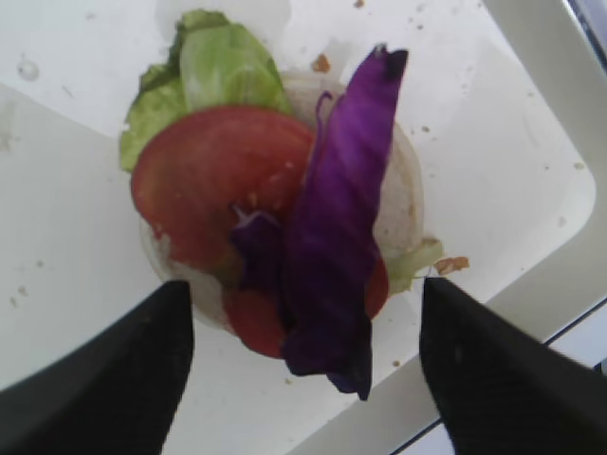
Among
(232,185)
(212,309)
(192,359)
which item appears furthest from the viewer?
(212,309)

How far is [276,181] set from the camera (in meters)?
0.126

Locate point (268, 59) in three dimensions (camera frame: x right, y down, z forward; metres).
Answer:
(-0.010, -0.040, 0.128)

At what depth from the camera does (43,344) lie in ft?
0.557

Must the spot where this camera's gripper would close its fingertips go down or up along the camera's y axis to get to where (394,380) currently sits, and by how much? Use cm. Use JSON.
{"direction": "down", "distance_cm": 4.5}

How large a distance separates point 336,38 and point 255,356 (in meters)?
0.122

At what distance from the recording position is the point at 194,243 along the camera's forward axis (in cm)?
13.3

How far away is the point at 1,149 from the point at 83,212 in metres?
0.030

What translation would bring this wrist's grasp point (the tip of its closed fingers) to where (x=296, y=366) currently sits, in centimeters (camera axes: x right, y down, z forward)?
(-0.4, 2.2, 2.3)

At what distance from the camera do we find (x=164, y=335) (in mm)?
93

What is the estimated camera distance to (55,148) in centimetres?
14.5

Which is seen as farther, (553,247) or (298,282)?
(553,247)

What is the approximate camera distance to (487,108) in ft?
0.517

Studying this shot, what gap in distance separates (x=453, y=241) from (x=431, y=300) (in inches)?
3.02

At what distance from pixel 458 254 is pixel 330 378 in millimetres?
67

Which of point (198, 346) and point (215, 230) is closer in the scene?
point (198, 346)

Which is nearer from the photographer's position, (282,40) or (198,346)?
(198,346)

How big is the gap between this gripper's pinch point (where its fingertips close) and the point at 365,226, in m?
0.028

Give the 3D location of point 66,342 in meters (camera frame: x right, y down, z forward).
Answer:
(-0.087, 0.050, 0.171)

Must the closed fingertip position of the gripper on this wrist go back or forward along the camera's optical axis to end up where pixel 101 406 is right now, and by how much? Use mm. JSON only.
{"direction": "back", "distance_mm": 53}

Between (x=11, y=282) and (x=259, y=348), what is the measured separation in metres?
0.088

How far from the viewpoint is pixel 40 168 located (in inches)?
5.76

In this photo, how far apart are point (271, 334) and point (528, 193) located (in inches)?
4.17

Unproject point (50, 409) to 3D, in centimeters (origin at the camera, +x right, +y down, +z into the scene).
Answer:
(-3.4, 2.8, 6.3)

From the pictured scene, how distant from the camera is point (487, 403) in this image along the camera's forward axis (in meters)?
0.077

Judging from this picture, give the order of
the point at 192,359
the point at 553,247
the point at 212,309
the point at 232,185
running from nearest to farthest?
the point at 192,359, the point at 232,185, the point at 212,309, the point at 553,247

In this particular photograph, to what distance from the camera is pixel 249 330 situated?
0.481 feet
